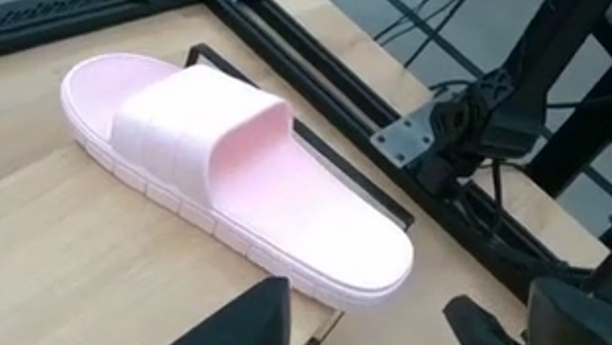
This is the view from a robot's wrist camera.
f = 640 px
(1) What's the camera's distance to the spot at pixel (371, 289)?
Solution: The spot at pixel (371, 289) sits about 37.8 cm away.
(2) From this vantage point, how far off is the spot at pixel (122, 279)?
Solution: Looks like 37.0 cm.
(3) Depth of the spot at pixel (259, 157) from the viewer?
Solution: About 41.9 cm from the camera.
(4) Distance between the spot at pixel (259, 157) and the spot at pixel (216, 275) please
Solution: 8.1 cm or so.
